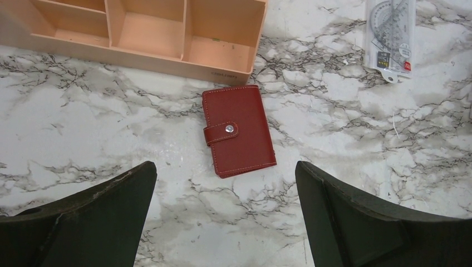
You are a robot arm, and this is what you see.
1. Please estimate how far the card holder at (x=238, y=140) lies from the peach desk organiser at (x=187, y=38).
Close to 13.6 cm.
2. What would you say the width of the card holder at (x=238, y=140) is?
Around 7.9 cm across.
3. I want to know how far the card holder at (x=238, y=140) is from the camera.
That's 29.2 cm.
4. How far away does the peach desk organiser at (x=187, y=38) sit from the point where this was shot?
28.8 cm or so.
